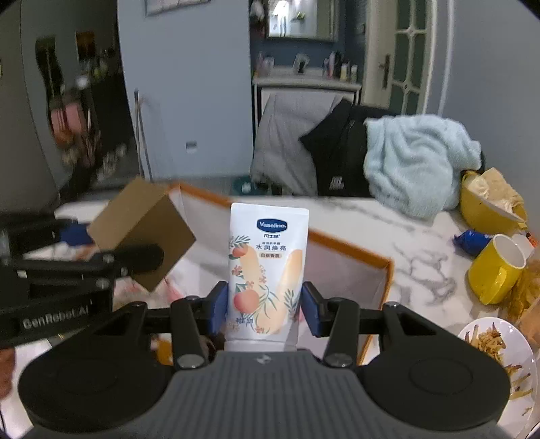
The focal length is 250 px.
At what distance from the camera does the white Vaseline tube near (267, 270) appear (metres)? It's 0.133m away.
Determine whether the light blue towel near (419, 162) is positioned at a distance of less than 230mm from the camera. No
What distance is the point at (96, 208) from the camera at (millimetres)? Depth: 502mm.
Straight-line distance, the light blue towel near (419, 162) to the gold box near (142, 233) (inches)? Roughly 20.1in.
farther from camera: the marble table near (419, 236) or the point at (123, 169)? The point at (123, 169) is the more distant one.
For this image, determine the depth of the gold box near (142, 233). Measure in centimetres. Somewhere near 14.8cm.
